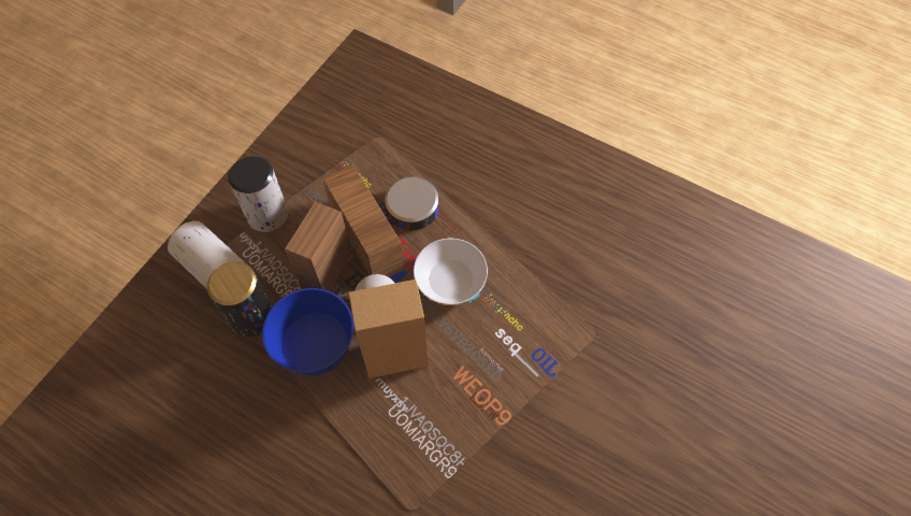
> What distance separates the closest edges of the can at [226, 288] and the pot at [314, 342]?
approximately 0.010 m
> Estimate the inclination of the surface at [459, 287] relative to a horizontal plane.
approximately 0 degrees
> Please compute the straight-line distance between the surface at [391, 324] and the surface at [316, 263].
approximately 0.184 m
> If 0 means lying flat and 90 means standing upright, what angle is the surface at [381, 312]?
approximately 0 degrees
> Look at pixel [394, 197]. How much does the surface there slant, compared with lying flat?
approximately 0 degrees
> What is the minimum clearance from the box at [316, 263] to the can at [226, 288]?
approximately 0.051 m
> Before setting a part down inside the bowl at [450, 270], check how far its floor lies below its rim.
approximately 0.029 m
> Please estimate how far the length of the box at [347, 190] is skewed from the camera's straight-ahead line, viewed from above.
approximately 30 degrees
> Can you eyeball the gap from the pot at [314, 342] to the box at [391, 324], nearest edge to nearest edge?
approximately 0.008 m
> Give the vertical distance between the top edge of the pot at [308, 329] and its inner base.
approximately 0.051 m
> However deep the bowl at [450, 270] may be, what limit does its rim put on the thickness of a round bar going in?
approximately 0.108 m
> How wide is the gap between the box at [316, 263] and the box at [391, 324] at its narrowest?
approximately 0.096 m
